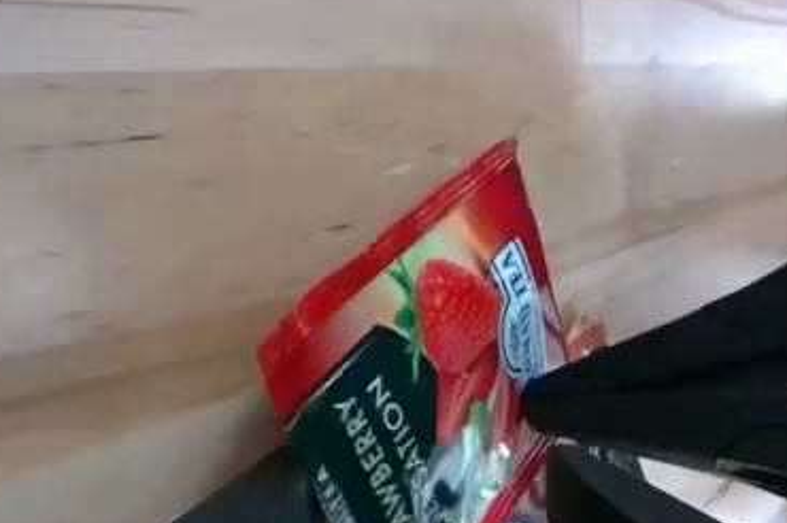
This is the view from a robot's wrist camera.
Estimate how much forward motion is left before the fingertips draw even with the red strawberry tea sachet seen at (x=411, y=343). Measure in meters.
Approximately 0.010 meters

